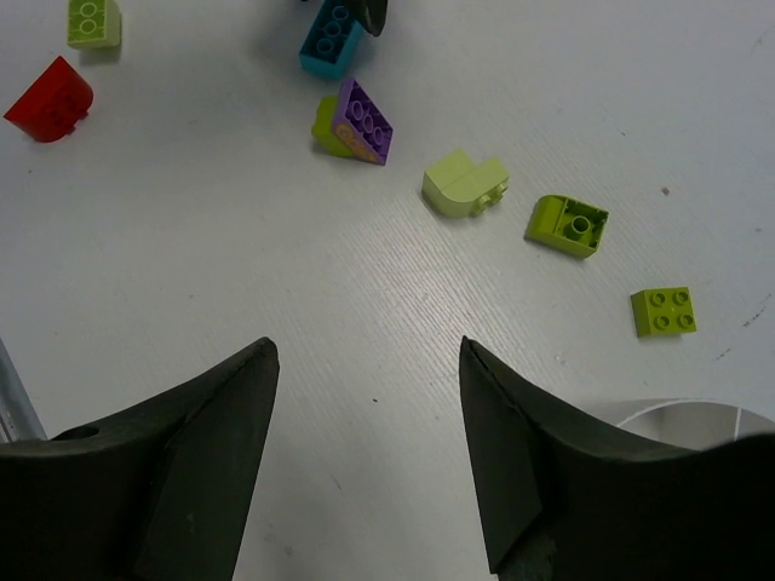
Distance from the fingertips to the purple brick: 9.2 inches.
